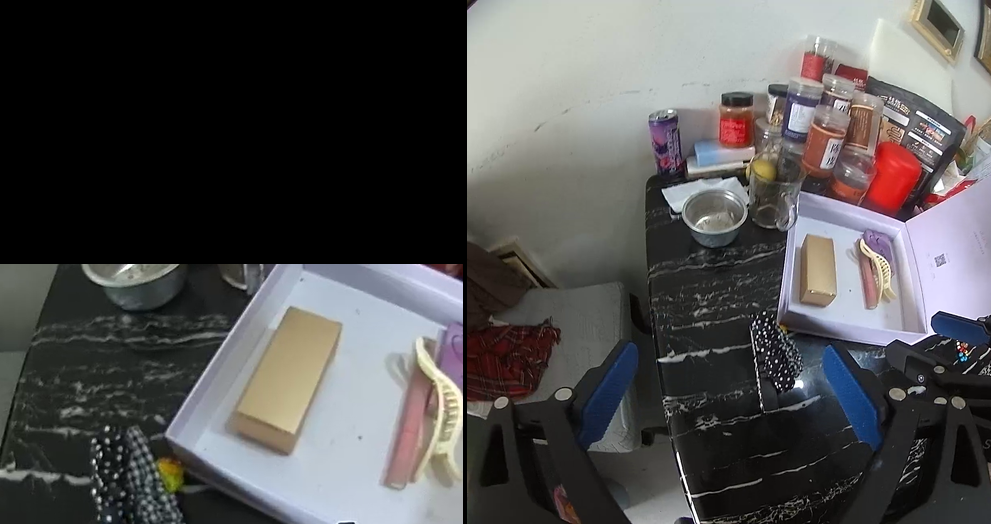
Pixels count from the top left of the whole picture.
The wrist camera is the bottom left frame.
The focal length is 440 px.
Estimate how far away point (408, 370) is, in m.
0.336
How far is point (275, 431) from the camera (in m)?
0.288
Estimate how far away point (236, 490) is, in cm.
28.6
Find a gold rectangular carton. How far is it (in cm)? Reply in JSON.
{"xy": [287, 376], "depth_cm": 30.1}
